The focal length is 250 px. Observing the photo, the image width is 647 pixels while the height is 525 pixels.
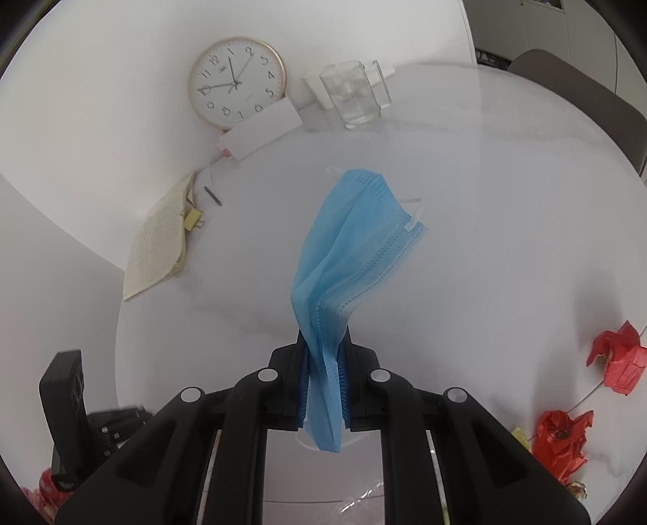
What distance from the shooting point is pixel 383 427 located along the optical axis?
0.06m

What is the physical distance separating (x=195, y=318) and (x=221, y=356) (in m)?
0.10

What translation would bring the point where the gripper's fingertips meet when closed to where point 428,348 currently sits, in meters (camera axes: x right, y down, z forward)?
(0.101, 0.042, 0.086)

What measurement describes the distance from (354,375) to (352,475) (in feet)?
0.65

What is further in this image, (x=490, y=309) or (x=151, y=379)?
(x=151, y=379)

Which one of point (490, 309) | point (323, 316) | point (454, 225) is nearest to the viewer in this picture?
point (323, 316)

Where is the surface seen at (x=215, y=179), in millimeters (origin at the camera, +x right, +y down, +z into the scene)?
(-282, -227, 584)

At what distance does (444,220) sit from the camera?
10.60 inches

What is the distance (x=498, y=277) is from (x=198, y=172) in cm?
79.4

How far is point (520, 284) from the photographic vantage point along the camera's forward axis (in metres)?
0.20

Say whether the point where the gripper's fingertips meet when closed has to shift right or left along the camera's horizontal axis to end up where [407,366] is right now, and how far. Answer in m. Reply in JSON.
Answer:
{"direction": "right", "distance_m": 0.080}

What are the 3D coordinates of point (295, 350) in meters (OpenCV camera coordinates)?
(-0.011, 0.034, 0.096)

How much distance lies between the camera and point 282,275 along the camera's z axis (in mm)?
334

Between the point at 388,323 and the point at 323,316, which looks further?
the point at 388,323

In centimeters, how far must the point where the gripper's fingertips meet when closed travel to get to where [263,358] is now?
18.9

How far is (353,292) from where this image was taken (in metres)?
0.10

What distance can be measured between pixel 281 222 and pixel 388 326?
0.765 feet

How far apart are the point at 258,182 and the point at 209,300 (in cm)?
25.4

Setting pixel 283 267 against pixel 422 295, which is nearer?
pixel 422 295

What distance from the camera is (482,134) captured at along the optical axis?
302 millimetres

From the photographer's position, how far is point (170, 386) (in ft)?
1.09

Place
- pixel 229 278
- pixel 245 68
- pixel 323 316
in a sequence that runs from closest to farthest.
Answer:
pixel 323 316 < pixel 229 278 < pixel 245 68

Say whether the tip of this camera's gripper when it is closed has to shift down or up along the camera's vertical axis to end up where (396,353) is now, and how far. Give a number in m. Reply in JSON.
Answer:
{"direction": "down", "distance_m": 0.049}

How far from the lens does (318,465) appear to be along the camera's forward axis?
7.79 inches

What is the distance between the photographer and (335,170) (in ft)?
1.28

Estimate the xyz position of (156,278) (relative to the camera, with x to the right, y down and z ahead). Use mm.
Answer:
(-382, 28, 481)

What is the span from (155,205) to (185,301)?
18.93 inches
